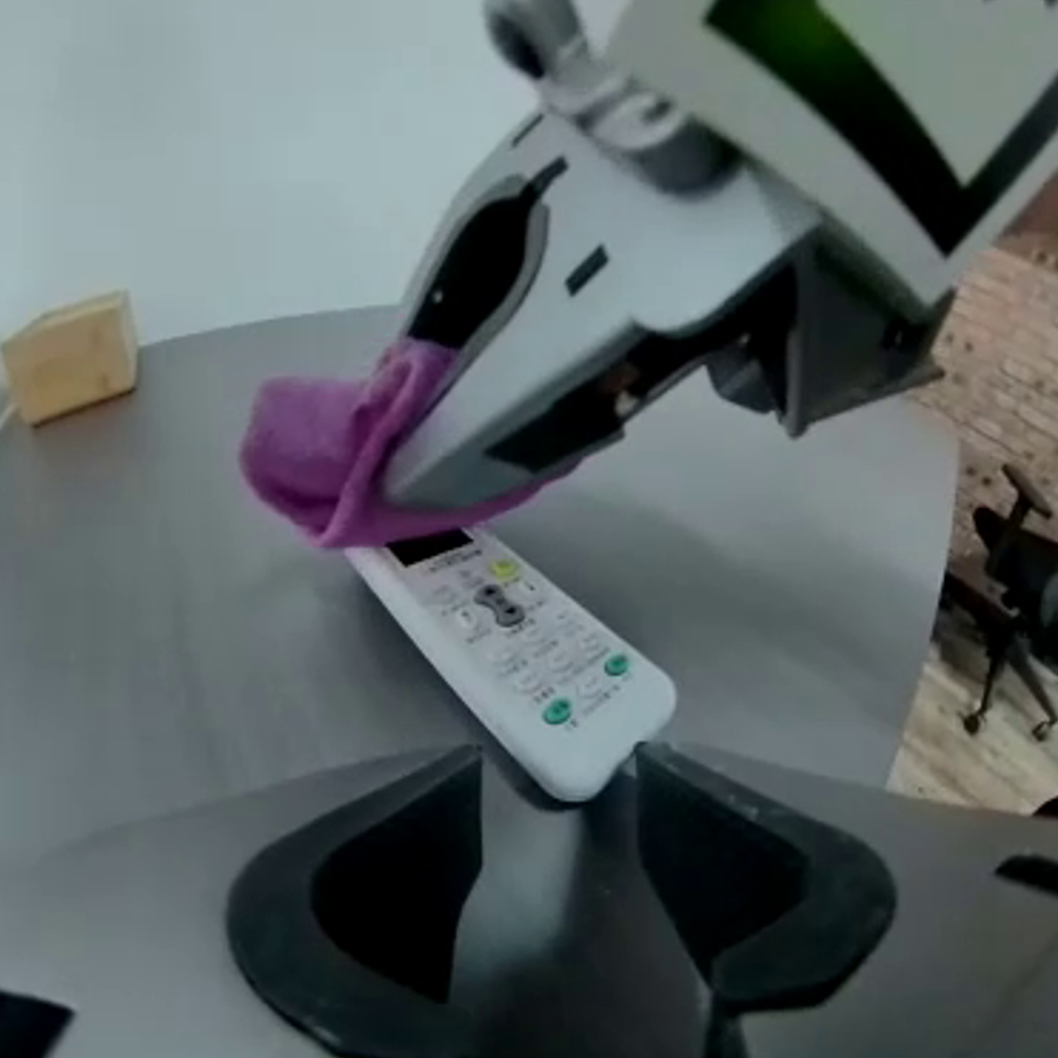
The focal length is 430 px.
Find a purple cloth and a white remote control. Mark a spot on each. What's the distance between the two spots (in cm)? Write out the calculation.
Purple cloth: at (317, 449), depth ≈ 12.6 cm
White remote control: at (551, 682), depth ≈ 10.0 cm
Offset in the image plane ≈ 9.8 cm
Depth offset = 12.6 - 10.0 = 2.6 cm
Total distance = √(offset in the image plane² + depth offset²) = √(9.8² + 2.6²) = 10.1 cm
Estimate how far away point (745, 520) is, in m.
0.233
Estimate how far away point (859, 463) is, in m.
0.341
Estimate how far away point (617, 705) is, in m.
0.094
